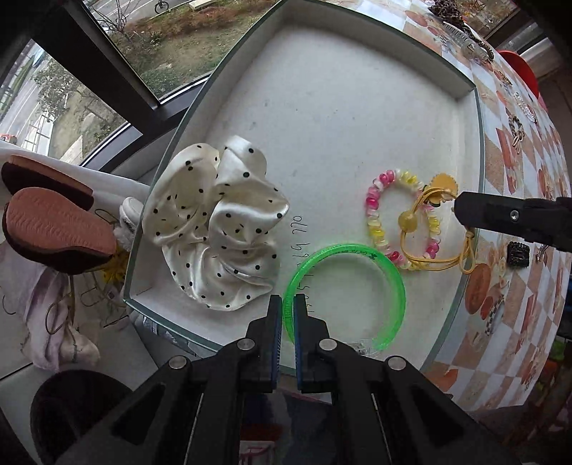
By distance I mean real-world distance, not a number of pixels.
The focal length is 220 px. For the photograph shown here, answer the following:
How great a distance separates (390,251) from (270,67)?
0.579 ft

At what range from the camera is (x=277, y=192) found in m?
0.10

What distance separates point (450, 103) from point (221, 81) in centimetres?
23.0

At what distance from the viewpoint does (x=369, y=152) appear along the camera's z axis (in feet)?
0.48

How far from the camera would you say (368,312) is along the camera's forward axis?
148 mm

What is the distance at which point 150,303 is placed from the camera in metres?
0.12

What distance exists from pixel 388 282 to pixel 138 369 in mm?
961

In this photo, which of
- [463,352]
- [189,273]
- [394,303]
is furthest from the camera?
[463,352]

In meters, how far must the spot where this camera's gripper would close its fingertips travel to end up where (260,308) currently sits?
0.02

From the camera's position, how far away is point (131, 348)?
0.63 metres

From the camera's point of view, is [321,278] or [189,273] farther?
[321,278]

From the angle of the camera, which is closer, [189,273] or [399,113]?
[189,273]

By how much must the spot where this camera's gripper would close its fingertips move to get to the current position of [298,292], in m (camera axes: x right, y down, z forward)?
(0.007, -0.003, 0.014)

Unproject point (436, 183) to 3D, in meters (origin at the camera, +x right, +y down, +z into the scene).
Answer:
(0.093, -0.038, 0.112)

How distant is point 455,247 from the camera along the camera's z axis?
0.16m

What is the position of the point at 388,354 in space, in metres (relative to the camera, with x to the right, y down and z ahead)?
(0.082, 0.090, 0.152)

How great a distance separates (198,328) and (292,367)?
6.3 cm

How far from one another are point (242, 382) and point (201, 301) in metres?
0.07

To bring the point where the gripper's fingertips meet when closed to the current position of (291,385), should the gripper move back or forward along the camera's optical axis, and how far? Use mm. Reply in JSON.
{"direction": "forward", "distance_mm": 20}

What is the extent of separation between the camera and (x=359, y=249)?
134mm

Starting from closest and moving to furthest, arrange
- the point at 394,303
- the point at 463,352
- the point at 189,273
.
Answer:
1. the point at 189,273
2. the point at 394,303
3. the point at 463,352

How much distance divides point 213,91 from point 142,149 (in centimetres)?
65.4

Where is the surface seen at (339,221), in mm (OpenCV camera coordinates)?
(34, -15, 145)

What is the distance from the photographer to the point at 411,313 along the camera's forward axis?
15.2cm

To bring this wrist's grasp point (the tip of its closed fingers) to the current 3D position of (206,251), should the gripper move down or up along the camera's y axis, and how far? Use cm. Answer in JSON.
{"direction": "up", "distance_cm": 3.1}

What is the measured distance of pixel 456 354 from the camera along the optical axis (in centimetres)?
16.1

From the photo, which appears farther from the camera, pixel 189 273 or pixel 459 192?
pixel 459 192
